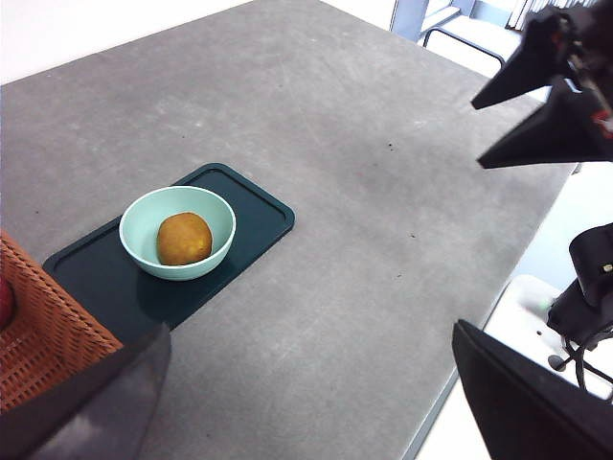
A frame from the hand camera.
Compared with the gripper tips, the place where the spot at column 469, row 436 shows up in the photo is lower.
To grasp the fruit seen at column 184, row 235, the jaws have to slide left.
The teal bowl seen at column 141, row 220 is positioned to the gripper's left.
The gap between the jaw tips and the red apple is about 39.7 centimeters.
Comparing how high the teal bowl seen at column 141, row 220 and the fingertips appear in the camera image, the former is higher.
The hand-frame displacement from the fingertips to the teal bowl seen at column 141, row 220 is 19.6 centimeters left, 9.1 centimeters down and 36.0 centimeters forward.
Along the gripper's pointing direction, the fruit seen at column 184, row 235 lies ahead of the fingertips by 34.0 centimeters.
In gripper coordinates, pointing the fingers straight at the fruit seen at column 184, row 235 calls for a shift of 14.3 centimeters left and 10.1 centimeters down.
